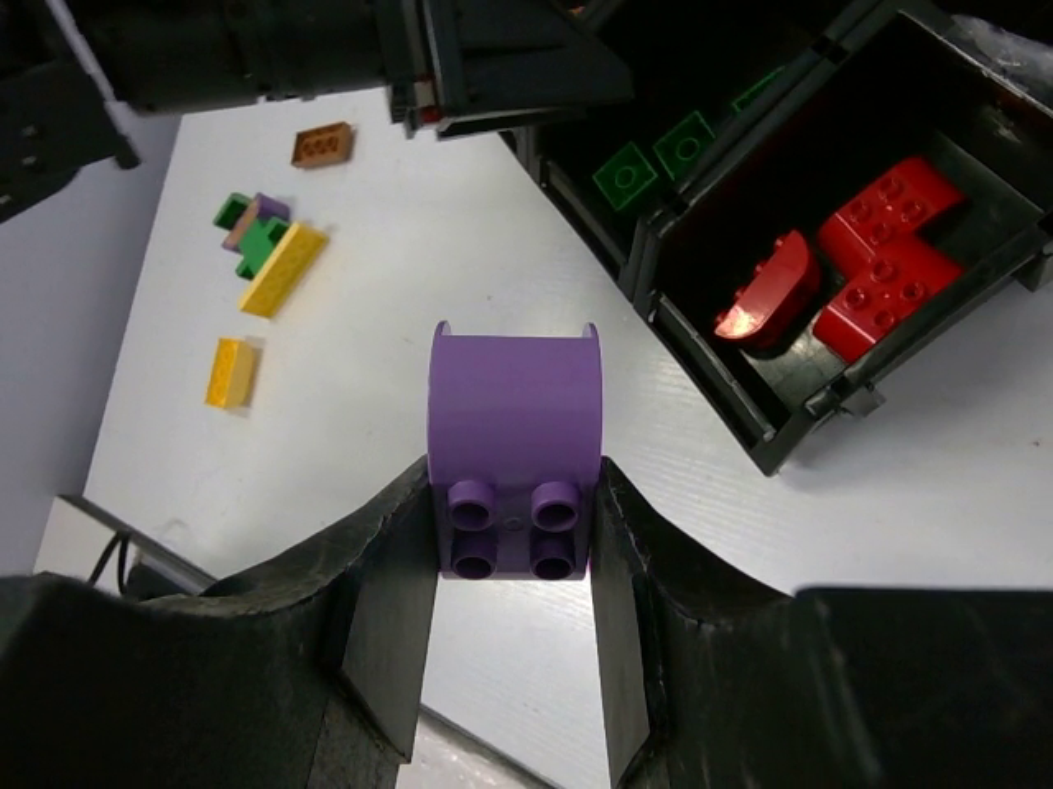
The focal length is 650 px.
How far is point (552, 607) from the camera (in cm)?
39.4
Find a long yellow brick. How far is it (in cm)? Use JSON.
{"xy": [283, 268], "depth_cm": 55.4}
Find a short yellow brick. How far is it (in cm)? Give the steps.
Pixel: (232, 372)
Opposite edges: (225, 408), (240, 340)
Apparent size = sqrt((240 - 225)**2 + (408 - 340)**2) = 70 px
Physical size ~ 6.1 cm
Distance from the camera = focal length * physical size / apparent size = 650 * 6.1 / 70 = 56.6 cm
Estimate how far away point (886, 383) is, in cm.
31.8
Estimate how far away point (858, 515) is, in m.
0.315
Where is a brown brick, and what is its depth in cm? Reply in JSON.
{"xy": [324, 147], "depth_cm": 56.4}
